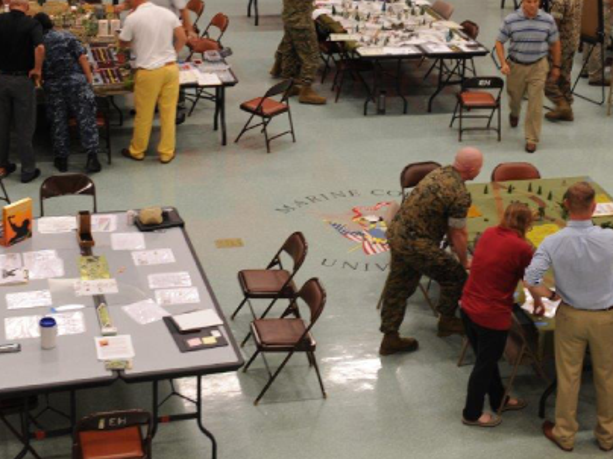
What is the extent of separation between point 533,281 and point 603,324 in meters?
0.52

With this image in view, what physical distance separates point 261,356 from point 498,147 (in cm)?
471

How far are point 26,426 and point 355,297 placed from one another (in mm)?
2993

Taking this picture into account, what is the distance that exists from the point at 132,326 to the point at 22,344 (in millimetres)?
656

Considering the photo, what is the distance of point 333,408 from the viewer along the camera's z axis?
7.46m

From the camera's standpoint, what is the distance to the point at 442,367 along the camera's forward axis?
26.1ft

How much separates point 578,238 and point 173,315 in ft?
8.06

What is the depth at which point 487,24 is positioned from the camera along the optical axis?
15903mm

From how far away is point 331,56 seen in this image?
13.2m

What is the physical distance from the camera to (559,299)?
6.93 meters

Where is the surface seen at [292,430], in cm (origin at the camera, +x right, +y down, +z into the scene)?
(-9, 126, 722)

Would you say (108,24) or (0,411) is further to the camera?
(108,24)

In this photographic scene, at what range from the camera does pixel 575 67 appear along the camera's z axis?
1434 cm

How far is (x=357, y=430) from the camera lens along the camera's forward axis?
285 inches

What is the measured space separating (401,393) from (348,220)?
2629 millimetres

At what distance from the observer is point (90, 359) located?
6546mm

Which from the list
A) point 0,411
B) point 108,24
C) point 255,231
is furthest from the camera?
point 108,24

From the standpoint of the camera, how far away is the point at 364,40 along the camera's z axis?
496 inches

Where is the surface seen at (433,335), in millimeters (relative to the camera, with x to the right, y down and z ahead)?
(916, 767, 8342)

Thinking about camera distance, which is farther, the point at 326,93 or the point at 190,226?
the point at 326,93

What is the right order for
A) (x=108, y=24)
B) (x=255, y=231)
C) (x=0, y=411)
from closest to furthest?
1. (x=0, y=411)
2. (x=255, y=231)
3. (x=108, y=24)

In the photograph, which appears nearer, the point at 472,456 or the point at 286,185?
the point at 472,456

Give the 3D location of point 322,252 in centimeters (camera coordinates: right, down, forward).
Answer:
(13, 19, 947)
